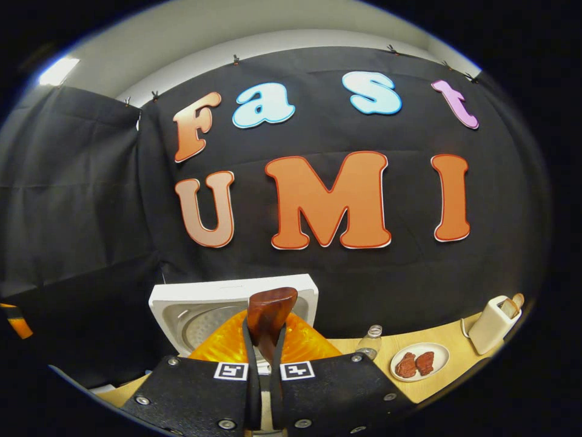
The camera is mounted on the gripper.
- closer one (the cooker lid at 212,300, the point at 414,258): The cooker lid at 212,300
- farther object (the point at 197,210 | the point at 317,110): The point at 197,210
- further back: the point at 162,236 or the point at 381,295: The point at 162,236
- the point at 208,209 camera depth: 68 cm
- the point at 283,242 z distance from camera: 60 cm
